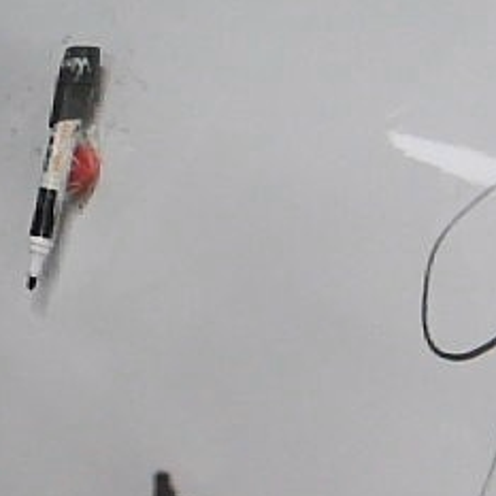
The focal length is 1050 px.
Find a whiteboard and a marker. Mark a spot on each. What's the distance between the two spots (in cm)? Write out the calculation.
Whiteboard: pixel (352, 28), depth: about 48.7 cm
Marker: pixel (77, 77), depth: about 58.8 cm
Gap across the image: about 13.3 cm
Depth gap = 58.8 - 48.7 = 10.1 cm
Total distance = sqrt(gap across the image^2 + depth gap^2) = sqrt(13.3^2 + 10.1^2) = 16.7 cm
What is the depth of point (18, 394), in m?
0.643
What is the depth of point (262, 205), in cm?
51.8
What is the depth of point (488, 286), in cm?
43.2
